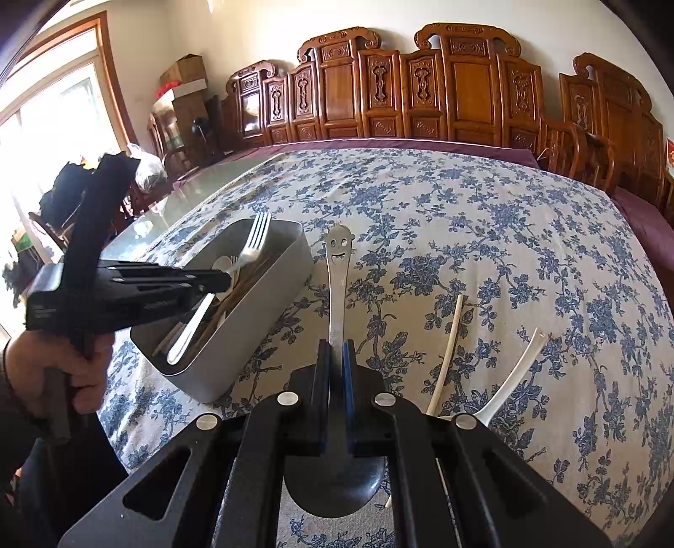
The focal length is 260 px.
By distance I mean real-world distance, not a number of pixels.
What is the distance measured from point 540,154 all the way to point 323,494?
4.056ft

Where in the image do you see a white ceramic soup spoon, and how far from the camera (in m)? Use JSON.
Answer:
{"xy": [518, 374], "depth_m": 0.144}

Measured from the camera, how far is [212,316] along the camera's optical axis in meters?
0.260

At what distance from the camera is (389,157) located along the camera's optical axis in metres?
0.561

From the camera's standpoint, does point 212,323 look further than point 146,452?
Yes

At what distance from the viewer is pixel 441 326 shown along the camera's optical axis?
0.214 m

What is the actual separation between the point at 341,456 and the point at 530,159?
1166 millimetres

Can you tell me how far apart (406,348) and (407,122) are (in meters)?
1.239

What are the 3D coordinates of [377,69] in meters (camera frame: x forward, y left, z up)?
(0.968, -0.211, 1.087)

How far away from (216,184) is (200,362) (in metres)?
0.679

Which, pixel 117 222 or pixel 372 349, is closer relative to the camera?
pixel 372 349

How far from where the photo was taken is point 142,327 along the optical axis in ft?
0.714

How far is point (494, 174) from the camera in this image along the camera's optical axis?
0.424 metres

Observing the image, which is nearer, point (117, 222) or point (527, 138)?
point (527, 138)

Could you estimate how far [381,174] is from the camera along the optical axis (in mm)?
478

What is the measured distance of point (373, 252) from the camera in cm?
30.5

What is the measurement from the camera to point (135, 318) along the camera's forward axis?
0.112m

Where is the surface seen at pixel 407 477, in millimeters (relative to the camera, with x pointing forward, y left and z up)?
(47, -17, -45)

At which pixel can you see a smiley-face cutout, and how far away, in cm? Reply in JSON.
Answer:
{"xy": [339, 261], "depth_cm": 16.6}
